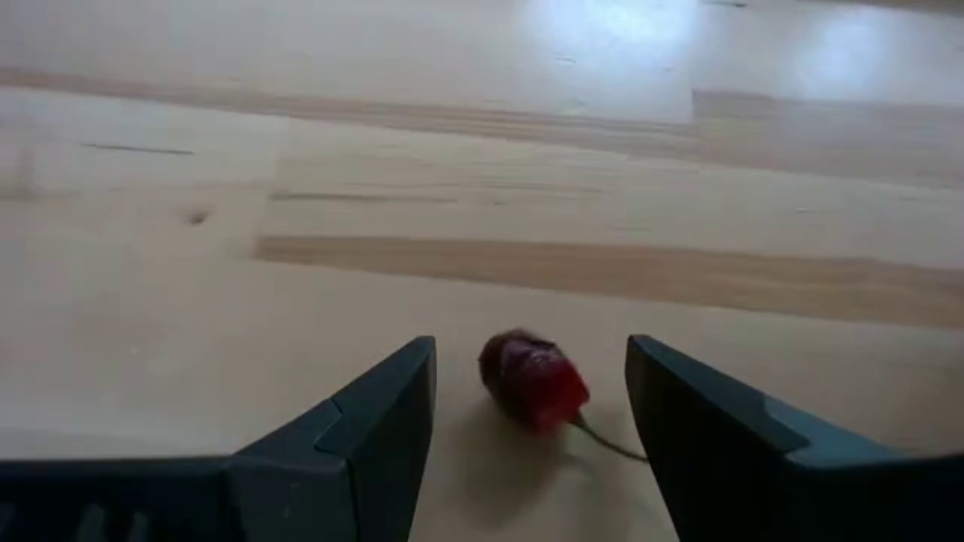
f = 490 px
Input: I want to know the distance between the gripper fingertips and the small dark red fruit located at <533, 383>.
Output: 1.2cm
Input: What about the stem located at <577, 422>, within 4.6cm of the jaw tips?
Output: Yes
